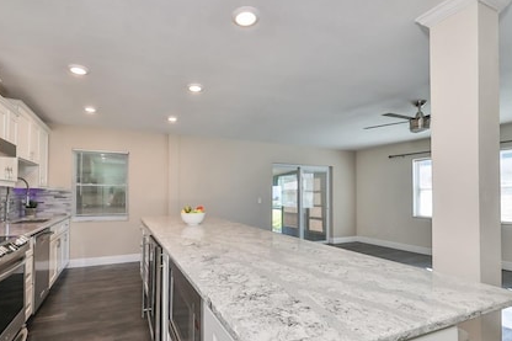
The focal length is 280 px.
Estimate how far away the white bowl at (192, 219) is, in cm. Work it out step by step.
Edges: (180, 215), (205, 216)
Real size ≈ 25.0 cm
Size in pixels = √((205 - 180)² + (216 - 215)²) = 25 px
Distance from the camera = focal length · real size / size in pixels = 280 · 25.0 / 25 = 280.0 cm
